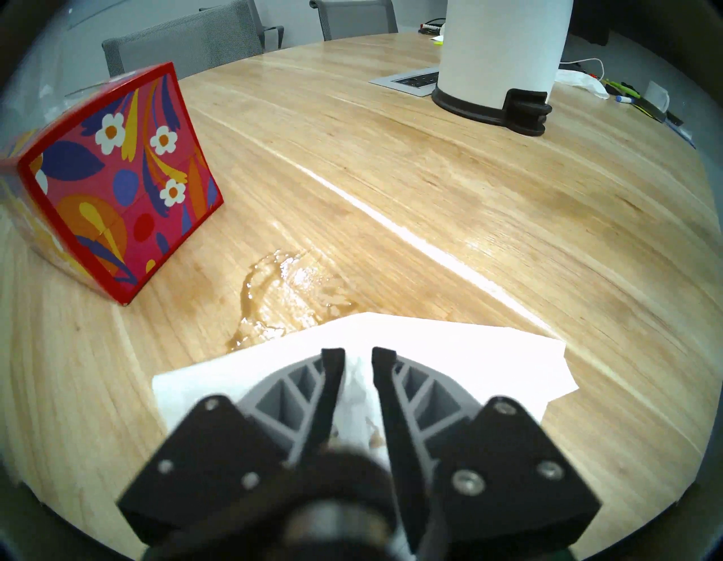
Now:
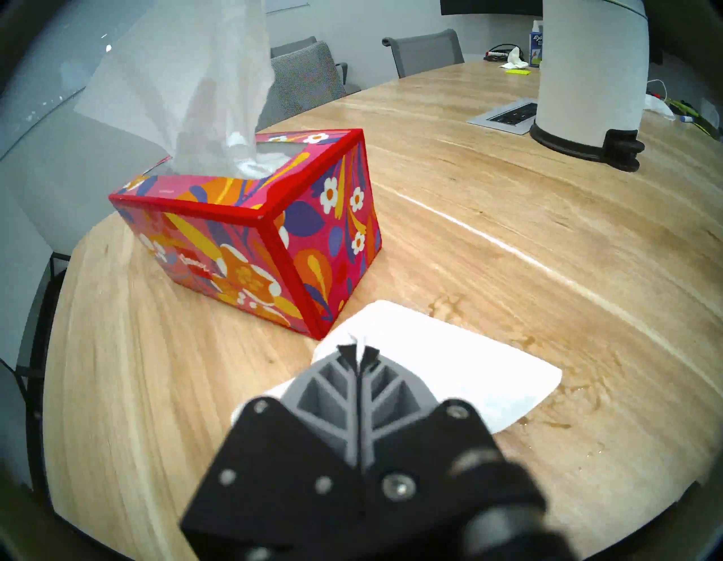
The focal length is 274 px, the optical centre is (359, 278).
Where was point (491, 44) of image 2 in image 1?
[428, 18]
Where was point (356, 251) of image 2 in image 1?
[170, 203]
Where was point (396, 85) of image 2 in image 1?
[319, 47]
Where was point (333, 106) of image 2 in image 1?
[242, 62]
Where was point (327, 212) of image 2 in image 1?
[107, 152]
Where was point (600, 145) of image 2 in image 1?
[500, 106]
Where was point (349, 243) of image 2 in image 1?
[155, 191]
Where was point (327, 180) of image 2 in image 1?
[106, 116]
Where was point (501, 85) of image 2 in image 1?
[423, 53]
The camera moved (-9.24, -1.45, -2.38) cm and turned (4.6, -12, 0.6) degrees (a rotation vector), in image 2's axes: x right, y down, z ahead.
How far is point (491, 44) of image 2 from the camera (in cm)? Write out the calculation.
Same point in image 1: (428, 18)
Lens distortion: too large to triangulate
Depth by eye ≈ 113.1 cm
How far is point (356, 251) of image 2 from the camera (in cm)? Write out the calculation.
Same point in image 1: (170, 203)
Lens distortion: too large to triangulate
Depth by eye ≈ 23.5 cm
